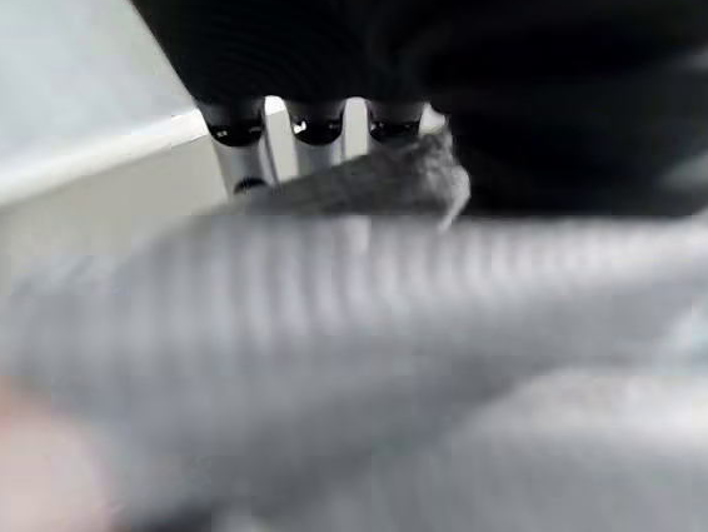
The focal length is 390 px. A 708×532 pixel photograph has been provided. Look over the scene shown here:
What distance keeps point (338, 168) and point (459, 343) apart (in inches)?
2.08

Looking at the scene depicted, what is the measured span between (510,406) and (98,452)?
3.36 inches

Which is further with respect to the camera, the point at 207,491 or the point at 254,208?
the point at 254,208

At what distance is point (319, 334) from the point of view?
90 mm

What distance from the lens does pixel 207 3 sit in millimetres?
88

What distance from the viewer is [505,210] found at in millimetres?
76

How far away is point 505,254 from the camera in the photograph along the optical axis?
0.276 ft

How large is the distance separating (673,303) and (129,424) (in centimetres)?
12.2

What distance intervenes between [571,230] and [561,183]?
15 millimetres

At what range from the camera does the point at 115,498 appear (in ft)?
0.24

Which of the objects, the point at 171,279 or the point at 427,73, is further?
the point at 171,279

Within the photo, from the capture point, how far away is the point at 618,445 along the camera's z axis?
78 millimetres

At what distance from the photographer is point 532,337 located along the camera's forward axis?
9.1cm

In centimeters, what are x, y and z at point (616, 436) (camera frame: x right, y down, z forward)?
(5.6, 3.7, 7.9)

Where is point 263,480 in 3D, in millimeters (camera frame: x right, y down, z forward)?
(-18, 43, 78)

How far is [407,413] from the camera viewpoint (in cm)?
8.5

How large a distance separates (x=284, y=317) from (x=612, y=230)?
0.07 meters

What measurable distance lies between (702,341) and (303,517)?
0.322ft

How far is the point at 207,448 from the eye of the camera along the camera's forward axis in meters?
0.08

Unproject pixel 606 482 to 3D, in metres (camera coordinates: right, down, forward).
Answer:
(0.052, 0.044, 0.074)
